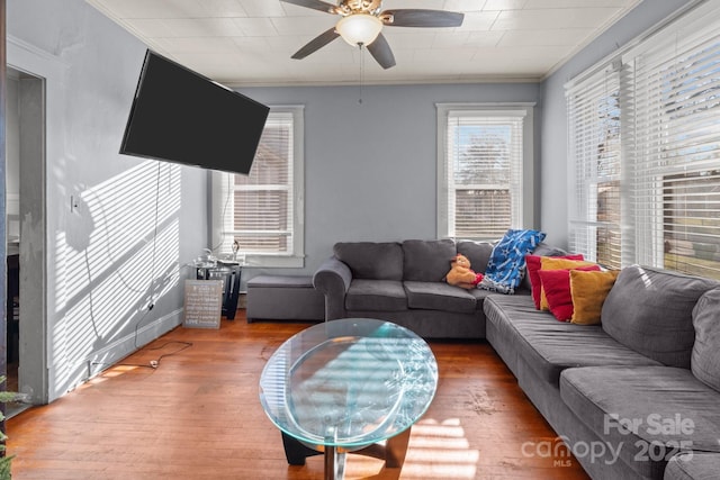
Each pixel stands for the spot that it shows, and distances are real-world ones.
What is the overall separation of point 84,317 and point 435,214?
10.9 ft

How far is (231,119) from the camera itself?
344cm

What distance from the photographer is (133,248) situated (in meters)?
3.36

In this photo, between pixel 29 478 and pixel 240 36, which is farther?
pixel 240 36

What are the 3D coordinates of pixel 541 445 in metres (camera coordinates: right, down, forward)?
(0.90, 1.02, 2.06)

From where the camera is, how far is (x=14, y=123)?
357cm

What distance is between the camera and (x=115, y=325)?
316 cm

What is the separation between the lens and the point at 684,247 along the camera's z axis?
247cm

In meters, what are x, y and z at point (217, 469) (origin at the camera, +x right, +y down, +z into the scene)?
(-0.64, 1.03, 1.86)

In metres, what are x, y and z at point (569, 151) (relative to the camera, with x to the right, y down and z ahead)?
(1.93, -0.82, 3.84)

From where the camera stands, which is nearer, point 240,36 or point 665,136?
point 665,136

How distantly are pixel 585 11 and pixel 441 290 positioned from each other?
239 centimetres

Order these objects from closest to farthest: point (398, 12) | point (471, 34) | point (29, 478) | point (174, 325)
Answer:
point (29, 478), point (398, 12), point (471, 34), point (174, 325)

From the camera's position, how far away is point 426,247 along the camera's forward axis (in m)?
4.29

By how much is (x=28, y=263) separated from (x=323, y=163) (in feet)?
9.31

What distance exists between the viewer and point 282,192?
15.4 ft

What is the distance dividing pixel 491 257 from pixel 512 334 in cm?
155

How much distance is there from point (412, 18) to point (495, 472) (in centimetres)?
235

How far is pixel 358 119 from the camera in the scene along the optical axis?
459 cm

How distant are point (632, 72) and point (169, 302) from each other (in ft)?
14.0

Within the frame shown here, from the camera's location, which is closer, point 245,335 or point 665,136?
point 665,136

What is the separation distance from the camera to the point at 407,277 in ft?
13.9

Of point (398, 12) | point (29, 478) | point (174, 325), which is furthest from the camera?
point (174, 325)
